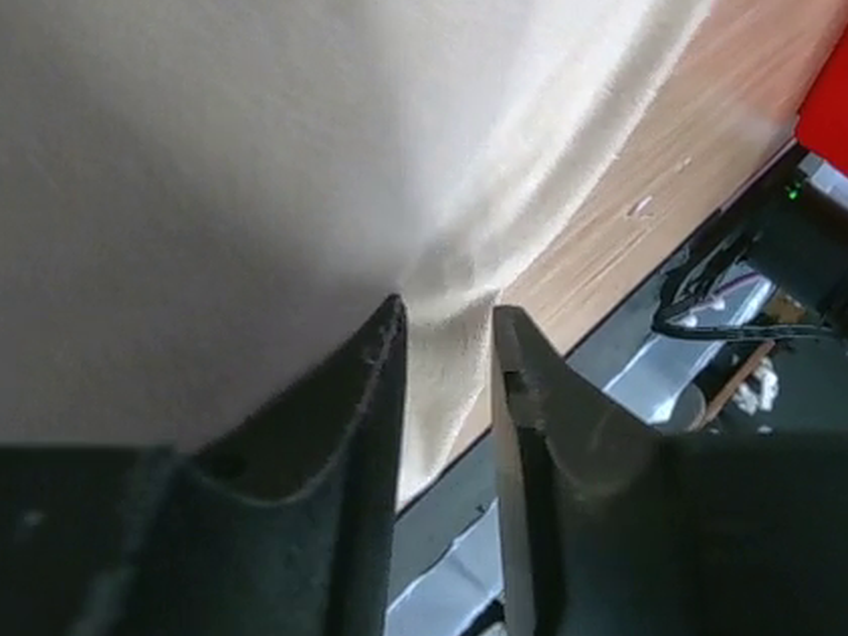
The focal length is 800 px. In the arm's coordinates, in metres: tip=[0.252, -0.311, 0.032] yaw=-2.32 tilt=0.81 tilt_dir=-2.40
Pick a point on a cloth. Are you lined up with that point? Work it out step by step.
Cloth: at (233, 33)
Spot straight below the gripper: (381, 251)
Error right in the picture: about -0.016 m
Error up in the picture: about 0.064 m
Picture right, in the arm's axes = (cos(yaw), sin(yaw)) = (cos(-2.32), sin(-2.32)) = (-0.681, -0.732)
Picture up, in the arm's axes = (-sin(yaw), cos(yaw)) = (0.732, -0.681)
Move = error right * picture right + error up * picture up = -0.016 * (-0.681, -0.732) + 0.064 * (0.732, -0.681) = (0.058, -0.032) m
Goal = tip + move = (0.252, -0.311) + (0.058, -0.032) = (0.310, -0.343) m
Distance to move = sqrt(0.058^2 + (-0.032)^2) = 0.066 m
Lined up (within 0.02 m)? 0.066 >= 0.02, so no
